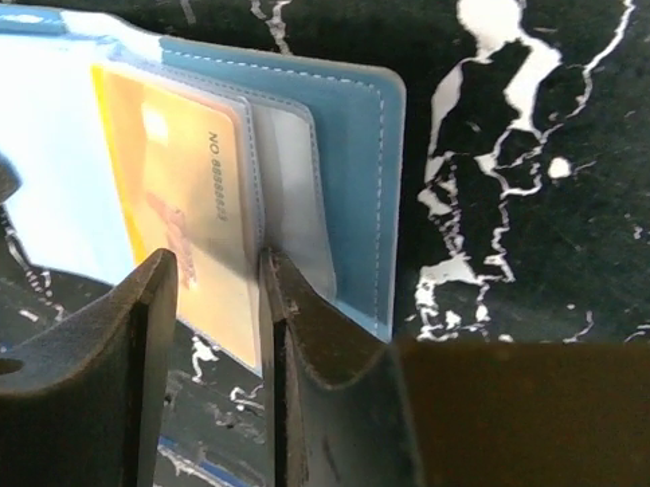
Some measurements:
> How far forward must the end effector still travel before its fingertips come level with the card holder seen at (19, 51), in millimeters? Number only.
57
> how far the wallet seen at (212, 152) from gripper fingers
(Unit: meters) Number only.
0.03
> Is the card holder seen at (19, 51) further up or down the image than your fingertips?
up
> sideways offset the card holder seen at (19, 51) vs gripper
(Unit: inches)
left by 2
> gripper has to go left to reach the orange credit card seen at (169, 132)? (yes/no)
yes
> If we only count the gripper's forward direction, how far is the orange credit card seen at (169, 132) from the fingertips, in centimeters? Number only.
3
